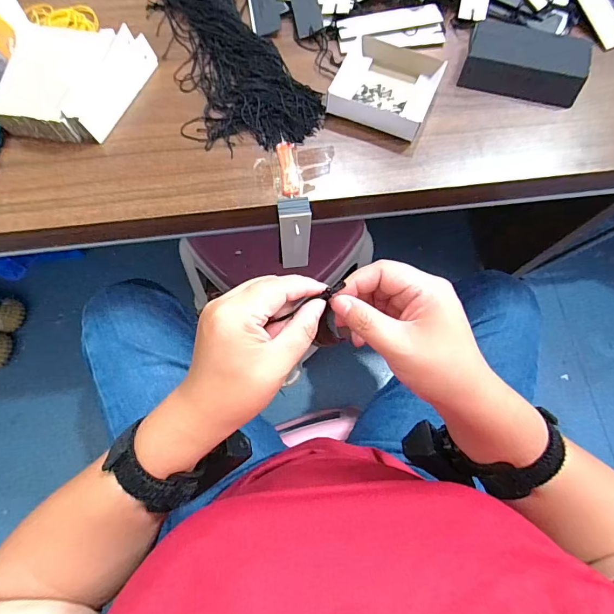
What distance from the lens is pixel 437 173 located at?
0.420 metres

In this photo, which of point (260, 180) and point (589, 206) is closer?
point (260, 180)

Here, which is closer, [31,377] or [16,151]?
[16,151]

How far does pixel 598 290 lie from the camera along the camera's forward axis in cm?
121.5

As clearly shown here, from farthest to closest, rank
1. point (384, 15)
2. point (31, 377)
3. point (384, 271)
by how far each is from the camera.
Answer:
point (31, 377)
point (384, 15)
point (384, 271)

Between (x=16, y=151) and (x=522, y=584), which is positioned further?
(x=16, y=151)

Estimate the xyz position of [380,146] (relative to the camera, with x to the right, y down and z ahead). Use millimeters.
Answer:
(80, -177, 430)

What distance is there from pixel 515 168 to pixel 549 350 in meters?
0.889

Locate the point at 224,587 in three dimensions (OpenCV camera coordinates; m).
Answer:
(-0.041, 0.139, 0.200)

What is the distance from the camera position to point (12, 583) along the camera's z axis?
0.259 metres

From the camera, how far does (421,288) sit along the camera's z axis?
26.1 cm

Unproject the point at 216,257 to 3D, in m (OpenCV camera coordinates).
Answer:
(-0.169, -0.094, 0.723)

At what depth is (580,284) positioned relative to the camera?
47.74 inches

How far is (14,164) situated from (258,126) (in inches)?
10.46

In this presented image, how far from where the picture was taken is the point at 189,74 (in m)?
0.448

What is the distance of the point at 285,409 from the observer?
1.078 m

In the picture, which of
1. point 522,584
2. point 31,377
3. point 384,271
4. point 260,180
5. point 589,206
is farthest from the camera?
point 31,377

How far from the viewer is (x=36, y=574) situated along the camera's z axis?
10.16 inches

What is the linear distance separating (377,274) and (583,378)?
45.25 inches

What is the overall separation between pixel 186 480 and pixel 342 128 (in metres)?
0.378

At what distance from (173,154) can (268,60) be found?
0.154 meters

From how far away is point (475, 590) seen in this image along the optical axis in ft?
0.664

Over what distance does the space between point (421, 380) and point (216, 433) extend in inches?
5.43
